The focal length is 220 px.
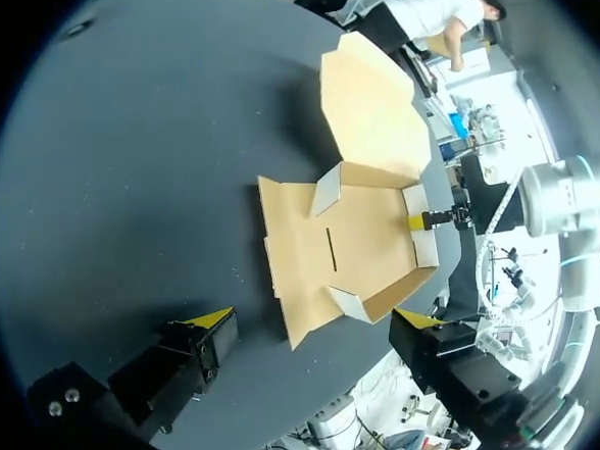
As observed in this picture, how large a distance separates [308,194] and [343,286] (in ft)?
0.333

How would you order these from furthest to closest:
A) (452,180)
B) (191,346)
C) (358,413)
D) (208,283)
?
(452,180) > (358,413) > (208,283) > (191,346)

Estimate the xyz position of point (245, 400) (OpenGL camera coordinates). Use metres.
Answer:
(-0.049, -0.144, -0.130)

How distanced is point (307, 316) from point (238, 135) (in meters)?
0.174

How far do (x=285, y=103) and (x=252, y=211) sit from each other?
0.134m

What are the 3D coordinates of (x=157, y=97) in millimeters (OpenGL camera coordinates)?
(-124, 111, -130)

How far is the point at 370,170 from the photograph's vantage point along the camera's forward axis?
0.233m

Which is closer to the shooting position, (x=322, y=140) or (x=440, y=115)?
(x=322, y=140)

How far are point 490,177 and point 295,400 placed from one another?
4.678 metres

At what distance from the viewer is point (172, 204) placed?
0.438ft

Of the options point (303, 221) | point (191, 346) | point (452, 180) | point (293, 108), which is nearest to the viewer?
point (191, 346)

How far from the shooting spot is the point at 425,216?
29.4 cm

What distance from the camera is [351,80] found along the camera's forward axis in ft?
0.633

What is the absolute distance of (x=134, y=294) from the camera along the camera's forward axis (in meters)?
0.105

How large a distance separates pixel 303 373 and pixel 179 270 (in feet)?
0.473

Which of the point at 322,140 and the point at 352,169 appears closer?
the point at 352,169

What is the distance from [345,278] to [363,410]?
1.744m

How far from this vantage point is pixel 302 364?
0.169 meters

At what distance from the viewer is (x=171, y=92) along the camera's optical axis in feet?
0.454

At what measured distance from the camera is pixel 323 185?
0.204m

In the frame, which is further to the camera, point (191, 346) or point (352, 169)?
point (352, 169)

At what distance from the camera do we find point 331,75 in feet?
0.573

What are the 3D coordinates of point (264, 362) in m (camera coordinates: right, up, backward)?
(-0.031, -0.113, -0.150)
